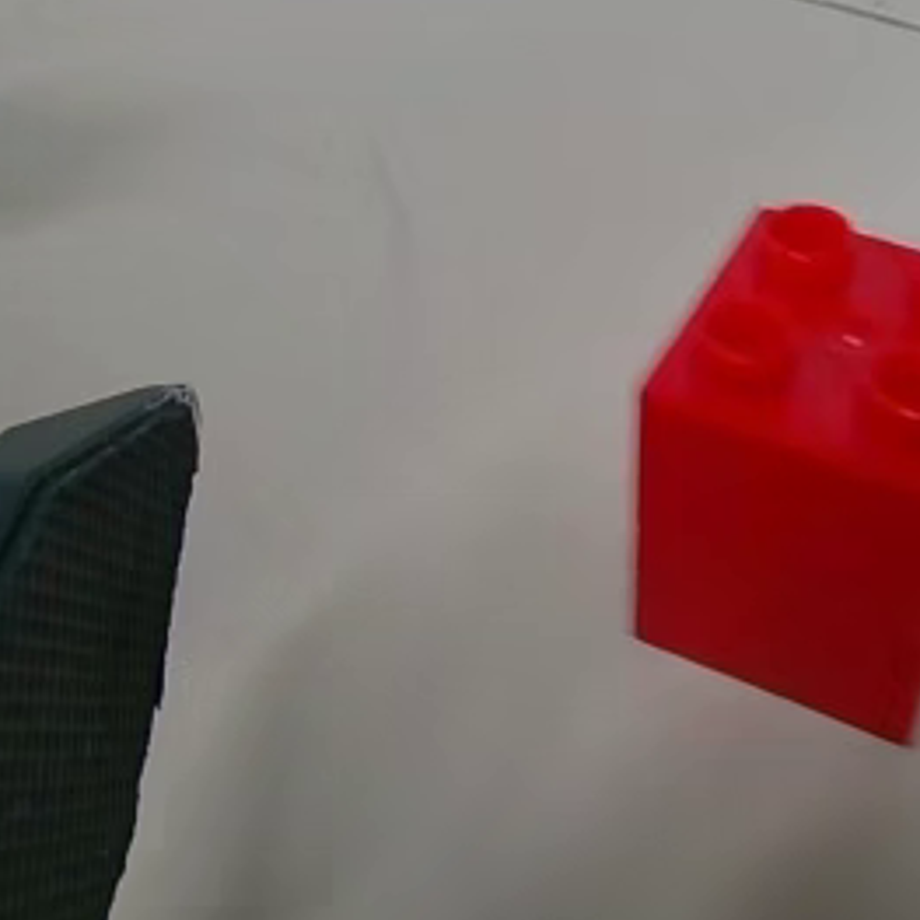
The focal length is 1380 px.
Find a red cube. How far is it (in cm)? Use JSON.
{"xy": [823, 411], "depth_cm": 11.8}
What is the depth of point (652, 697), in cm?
13.6
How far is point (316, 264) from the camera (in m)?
0.191
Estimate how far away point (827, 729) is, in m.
0.132
